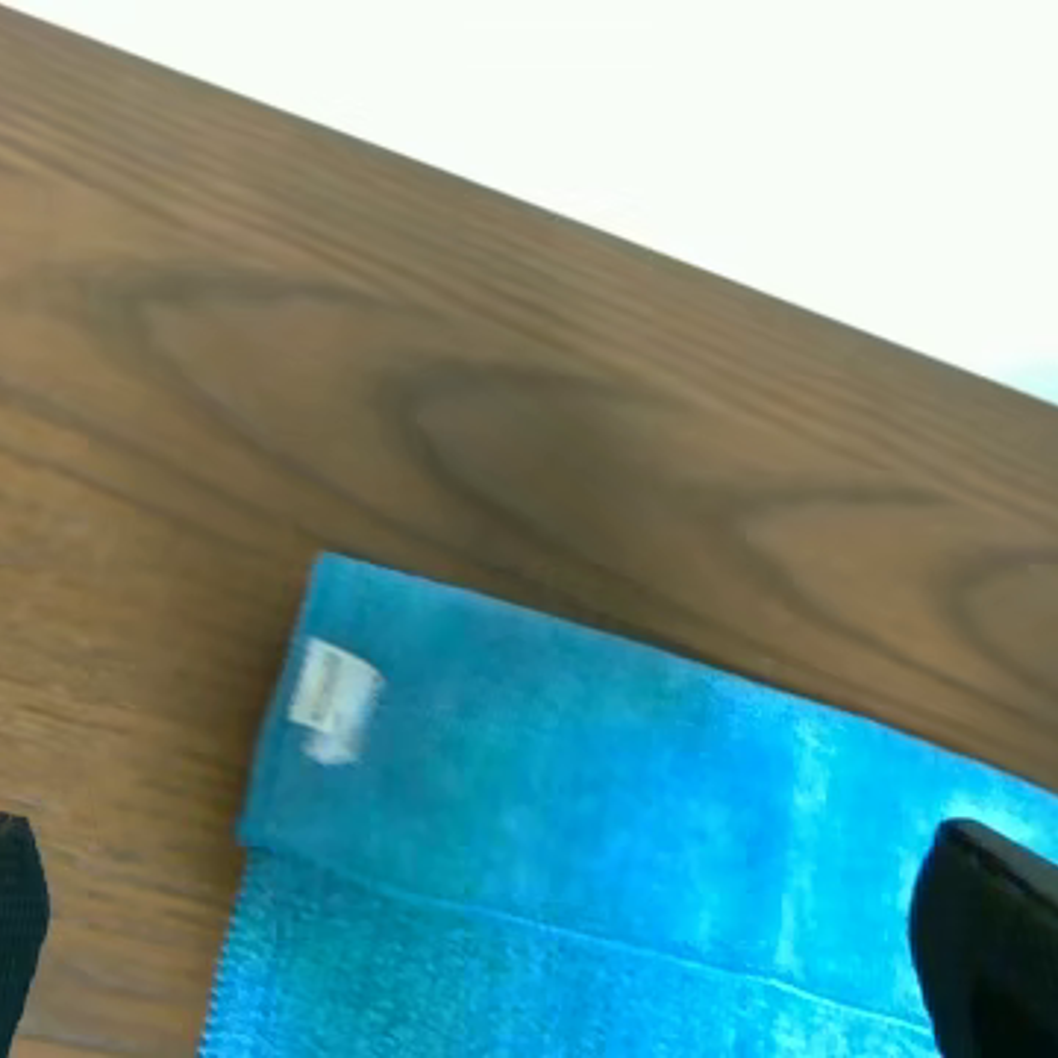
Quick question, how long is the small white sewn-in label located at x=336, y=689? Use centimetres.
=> roughly 2.7 cm
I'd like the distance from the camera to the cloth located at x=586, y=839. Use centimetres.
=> roughly 25.1 cm
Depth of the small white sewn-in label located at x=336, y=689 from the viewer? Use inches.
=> roughly 9.6 in
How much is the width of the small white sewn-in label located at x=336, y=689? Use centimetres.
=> roughly 1.9 cm
